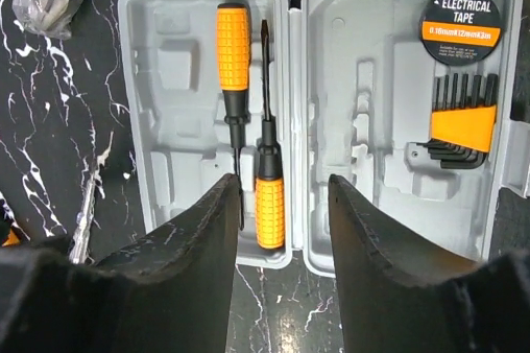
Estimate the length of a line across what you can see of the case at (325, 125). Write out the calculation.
Physical size ≈ 25.3 cm
Edge pixels: (134, 135), (508, 117)
Size in pixels = √((508 - 134)² + (135 - 117)²) = 374 px
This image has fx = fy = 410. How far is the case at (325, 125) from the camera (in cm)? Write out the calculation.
Depth = focal length · physical size / size in pixels = 410 · 25.3 / 374 = 27.7 cm
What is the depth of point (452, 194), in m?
0.26
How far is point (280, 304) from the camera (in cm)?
33.9
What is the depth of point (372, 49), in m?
0.25
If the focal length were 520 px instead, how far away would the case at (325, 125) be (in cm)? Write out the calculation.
Depth = focal length · physical size / size in pixels = 520 · 25.3 / 374 = 35.2 cm
